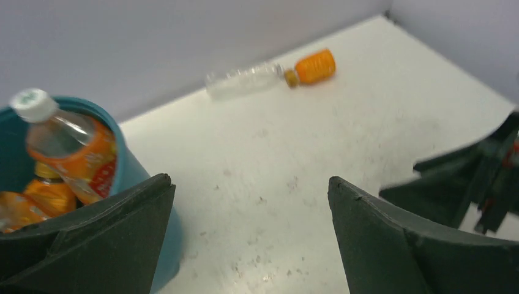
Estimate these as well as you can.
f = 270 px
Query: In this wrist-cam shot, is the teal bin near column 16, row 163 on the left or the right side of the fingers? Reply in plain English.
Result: To grasp the teal bin near column 16, row 163, the jaws have to slide left.
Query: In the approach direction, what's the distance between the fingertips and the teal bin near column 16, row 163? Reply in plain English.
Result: The approach depth from the fingertips to the teal bin near column 16, row 163 is about 116 mm.
